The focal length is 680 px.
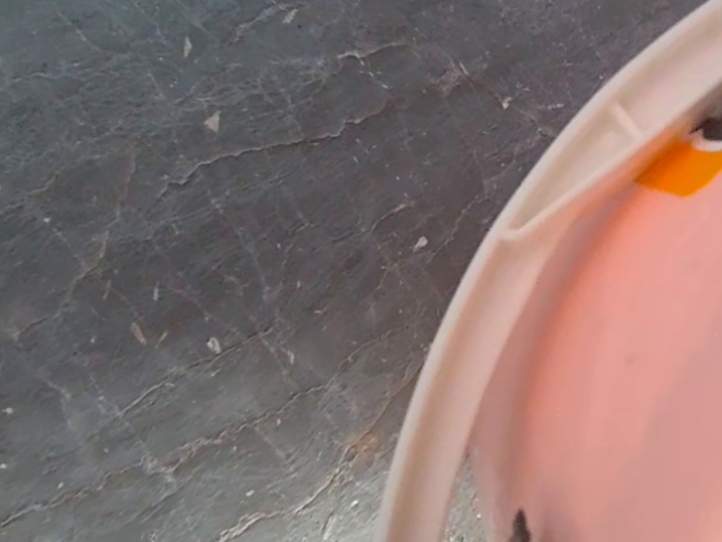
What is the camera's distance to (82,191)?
0.246 meters

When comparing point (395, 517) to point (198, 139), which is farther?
point (198, 139)

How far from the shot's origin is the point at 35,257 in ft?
0.805

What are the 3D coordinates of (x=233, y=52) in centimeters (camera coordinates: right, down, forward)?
(-3.9, -6.9, 24.8)

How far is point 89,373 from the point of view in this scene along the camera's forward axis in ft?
0.801

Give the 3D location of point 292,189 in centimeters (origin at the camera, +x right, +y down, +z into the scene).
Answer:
(-2.0, -2.6, 24.6)

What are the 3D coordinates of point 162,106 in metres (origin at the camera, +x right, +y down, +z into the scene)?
(-0.059, -0.051, 0.247)

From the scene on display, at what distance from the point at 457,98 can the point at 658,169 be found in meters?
0.159

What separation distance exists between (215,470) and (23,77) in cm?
12.8

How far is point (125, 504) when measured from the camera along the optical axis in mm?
243

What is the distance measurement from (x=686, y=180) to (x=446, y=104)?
0.547 ft

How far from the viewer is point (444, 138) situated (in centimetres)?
24.6

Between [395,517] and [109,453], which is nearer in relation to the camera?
[395,517]

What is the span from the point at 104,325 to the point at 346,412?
7.7cm

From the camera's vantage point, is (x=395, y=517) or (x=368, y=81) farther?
(x=368, y=81)

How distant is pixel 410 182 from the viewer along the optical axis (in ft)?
0.805

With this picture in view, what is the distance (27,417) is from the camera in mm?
244

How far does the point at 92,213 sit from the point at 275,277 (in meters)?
0.056

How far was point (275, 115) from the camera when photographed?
0.247 m

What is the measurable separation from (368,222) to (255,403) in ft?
0.215

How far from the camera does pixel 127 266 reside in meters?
0.245
